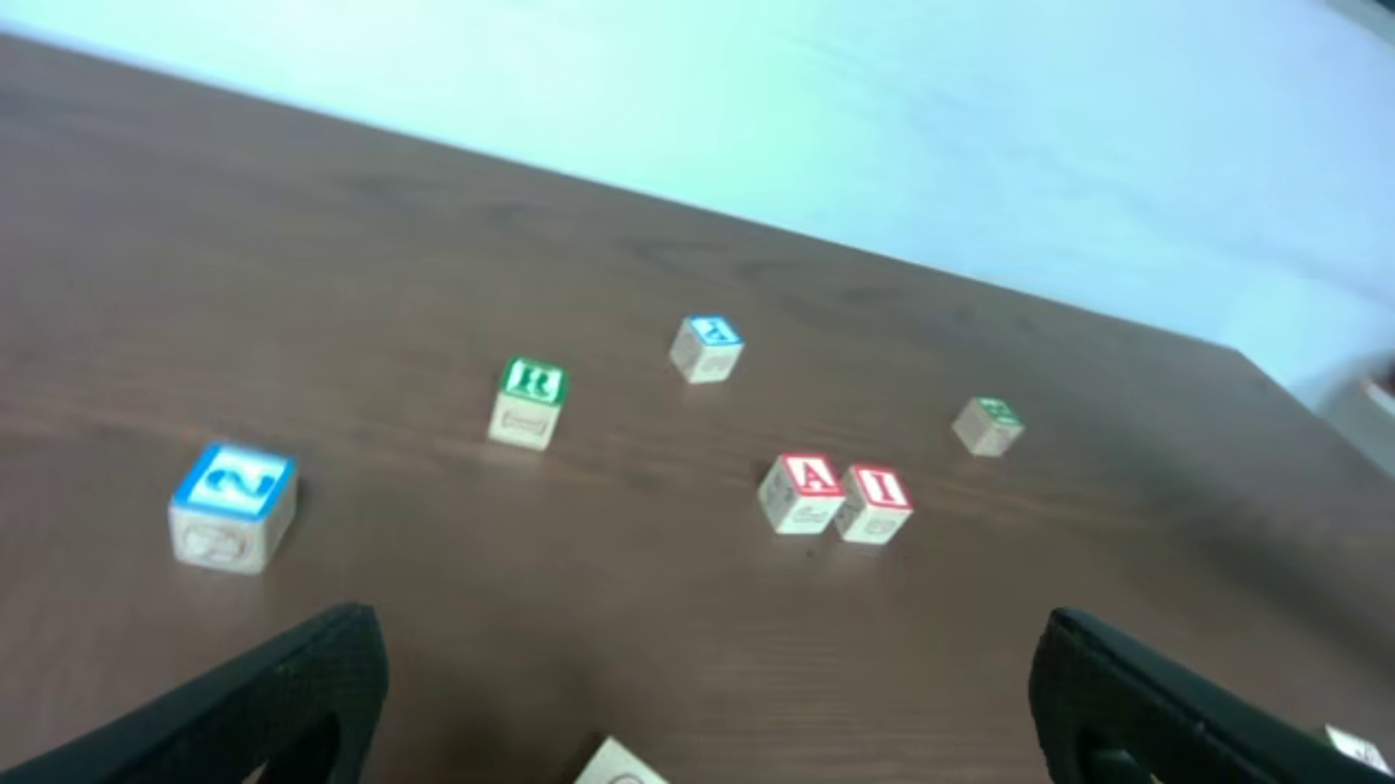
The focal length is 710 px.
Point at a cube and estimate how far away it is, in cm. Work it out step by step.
Location: (234, 497)
Opposite edges: (218, 570), (246, 449)
Span in the image = sqrt((246 - 218)**2 + (570 - 449)**2) = 124 px
True span ~ 4.3 cm
Depth = focal length * true span / span in the image = 710 * 4.3 / 124 = 24.6 cm
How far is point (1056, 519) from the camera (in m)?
0.474
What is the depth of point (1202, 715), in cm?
6.5
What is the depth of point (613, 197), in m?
0.601
